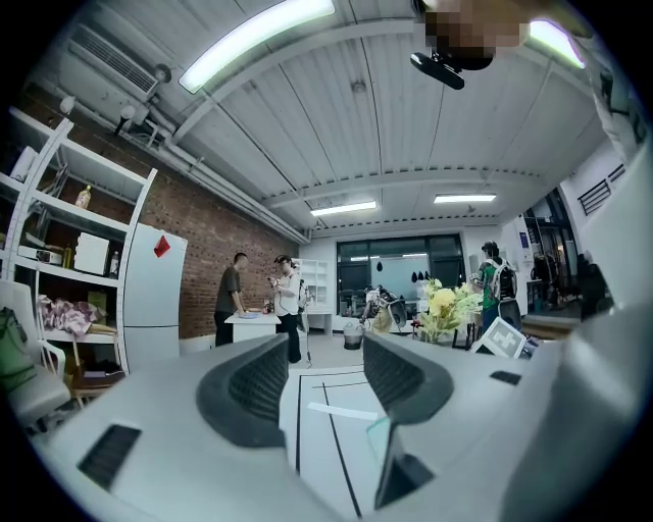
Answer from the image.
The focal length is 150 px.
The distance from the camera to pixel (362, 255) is 422.9 cm.
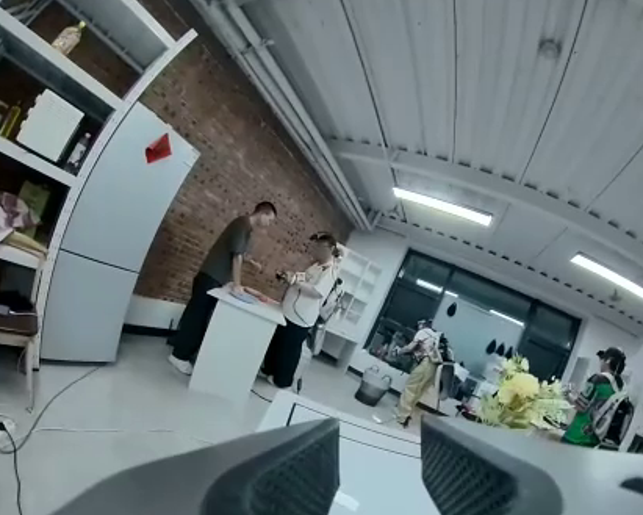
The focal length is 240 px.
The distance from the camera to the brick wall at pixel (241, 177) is 252.7 cm.
